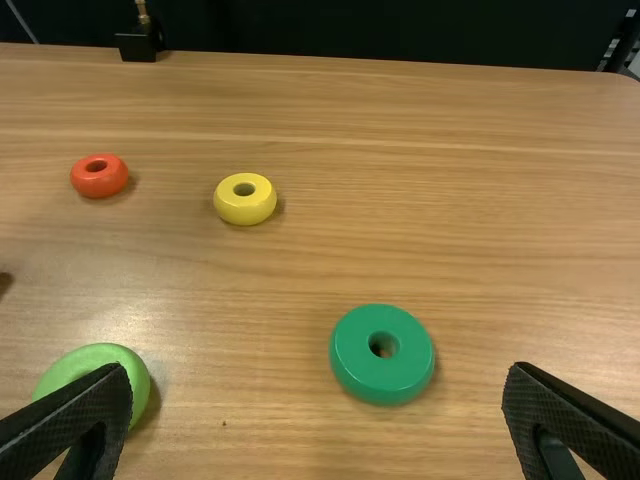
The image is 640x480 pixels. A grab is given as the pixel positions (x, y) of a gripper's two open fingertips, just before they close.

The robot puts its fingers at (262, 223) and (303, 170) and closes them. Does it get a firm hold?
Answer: No

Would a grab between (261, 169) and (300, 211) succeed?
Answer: No

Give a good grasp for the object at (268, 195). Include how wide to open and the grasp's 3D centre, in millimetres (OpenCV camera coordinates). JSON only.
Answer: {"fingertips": [[202, 209], [289, 201]], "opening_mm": 69, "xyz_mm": [-53, -29, 310]}

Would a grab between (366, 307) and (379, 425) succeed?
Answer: Yes

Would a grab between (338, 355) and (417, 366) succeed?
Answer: No

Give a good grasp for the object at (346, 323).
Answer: [[313, 336], [448, 386]]

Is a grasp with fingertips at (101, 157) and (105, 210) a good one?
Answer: Yes

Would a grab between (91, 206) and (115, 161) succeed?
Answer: Yes

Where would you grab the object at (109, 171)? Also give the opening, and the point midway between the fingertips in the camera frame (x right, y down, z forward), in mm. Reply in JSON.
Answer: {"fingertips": [[60, 195], [142, 171]], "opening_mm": 65, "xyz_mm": [-177, -50, 324]}

